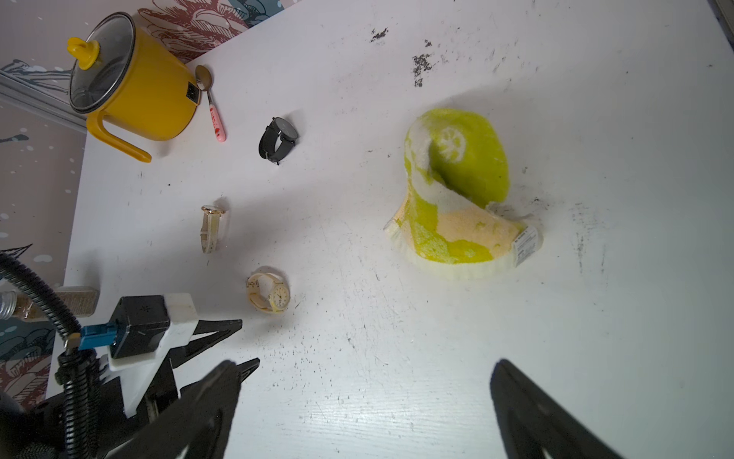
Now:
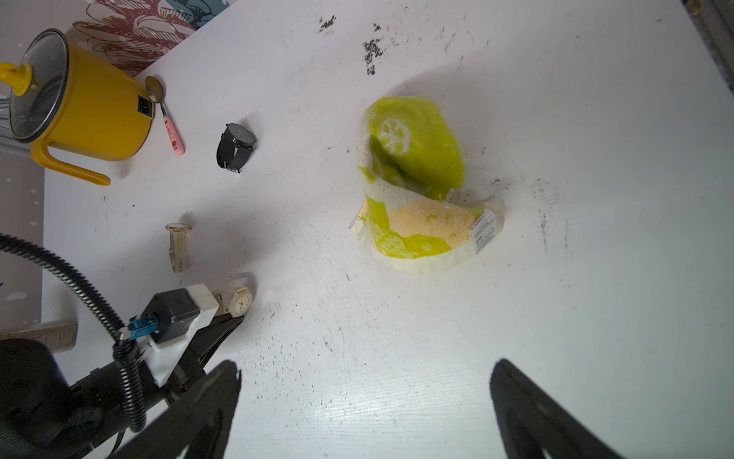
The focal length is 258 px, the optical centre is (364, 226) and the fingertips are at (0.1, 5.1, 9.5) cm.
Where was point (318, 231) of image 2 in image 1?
[351, 229]
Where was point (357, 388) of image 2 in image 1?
[376, 388]
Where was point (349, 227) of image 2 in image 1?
[383, 229]
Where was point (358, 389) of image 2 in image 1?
[378, 389]
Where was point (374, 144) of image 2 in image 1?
[432, 149]
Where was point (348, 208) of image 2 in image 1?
[384, 210]
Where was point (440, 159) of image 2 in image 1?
[489, 172]
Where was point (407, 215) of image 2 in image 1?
[457, 219]
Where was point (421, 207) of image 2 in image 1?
[472, 214]
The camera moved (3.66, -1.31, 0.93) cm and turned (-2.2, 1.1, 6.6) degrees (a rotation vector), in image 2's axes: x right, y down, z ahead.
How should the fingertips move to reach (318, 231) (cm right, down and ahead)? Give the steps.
In image 1: (351, 229)
Lens distortion: small
Corrected for the turn = (351, 229) rotated by (2.2, -1.1, -6.6) degrees = (346, 221)
Disparity in x = 346 - 318 = 28 px
Pixels from centre = 346 - 364 = -18 px
Depth = (focal length · move right - pixels from centre · move ahead) / disparity = (258 · 3.66 - (-18) · 0.93) / 28 = (944.28 - (-16.74)) / 28 = 961.02 / 28 = 34.3 cm
Right of the camera = (x - centre x) · depth / focal length = (318 - 364) · 34.3 / 258 = -6.1 cm
Down from the camera = (y - centre y) · depth / focal length = (231 - 226) · 34.3 / 258 = 0.7 cm
Offset = (right, down, depth) - fingertips = (-6.1, 0.7, 34.3) - (0.1, 5.1, 9.5) = (-6.2, -4.4, 24.8) cm
Between the fingers? no
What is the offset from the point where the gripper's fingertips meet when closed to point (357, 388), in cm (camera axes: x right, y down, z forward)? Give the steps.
In image 1: (376, 388)
Lens distortion: small
Corrected for the turn = (376, 388) rotated by (2.2, -1.1, -6.6) degrees = (388, 372)
Disparity in x = 388 - 357 = 31 px
Pixels from centre = 388 - 364 = 24 px
Depth = (focal length · move right - pixels from centre · move ahead) / disparity = (258 · 3.66 - 24 · 0.93) / 31 = (944.28 - 22.32) / 31 = 921.96 / 31 = 29.7 cm
Right of the camera ≈ -0.8 cm
Down from the camera ≈ 17.4 cm
Offset = (right, down, depth) - fingertips = (-0.8, 17.4, 29.7) - (0.1, 5.1, 9.5) = (-0.9, 12.3, 20.2) cm
Between the fingers? no
